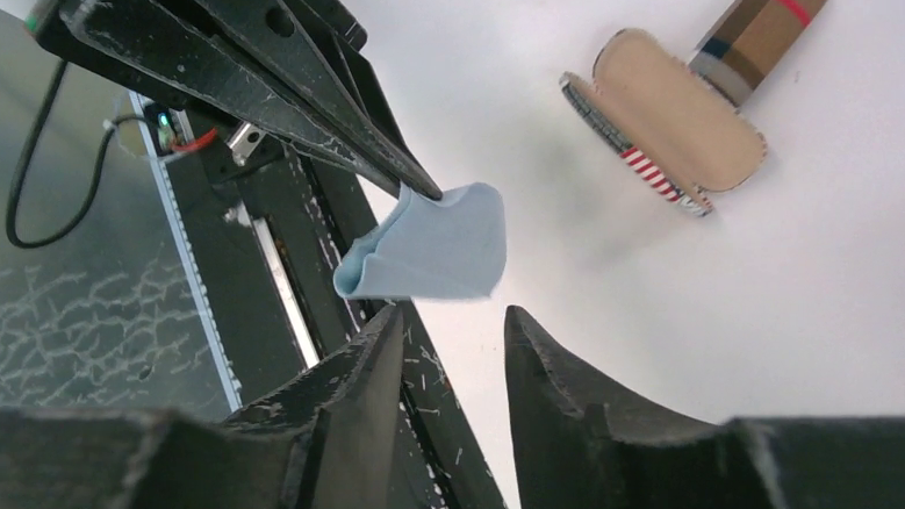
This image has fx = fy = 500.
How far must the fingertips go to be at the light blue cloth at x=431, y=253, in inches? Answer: 1.7 inches
